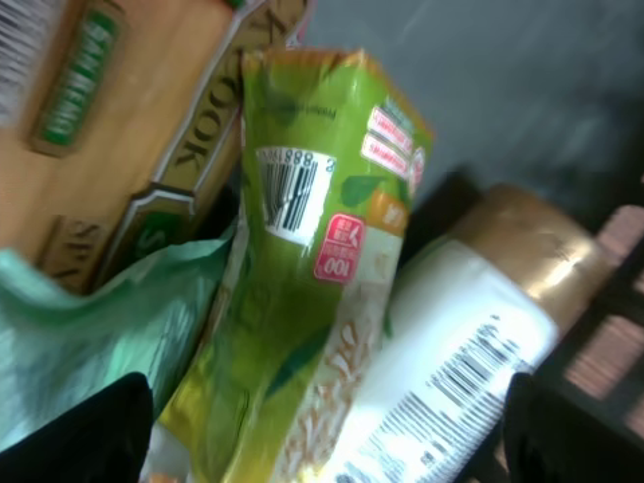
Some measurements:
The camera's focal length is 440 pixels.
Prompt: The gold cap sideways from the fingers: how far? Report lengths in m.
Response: 0.064 right

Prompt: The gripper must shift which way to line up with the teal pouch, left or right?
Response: left

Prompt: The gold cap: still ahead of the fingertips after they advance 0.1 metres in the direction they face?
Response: no

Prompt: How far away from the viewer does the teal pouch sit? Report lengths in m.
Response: 0.098

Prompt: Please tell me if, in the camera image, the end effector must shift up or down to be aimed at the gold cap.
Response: up

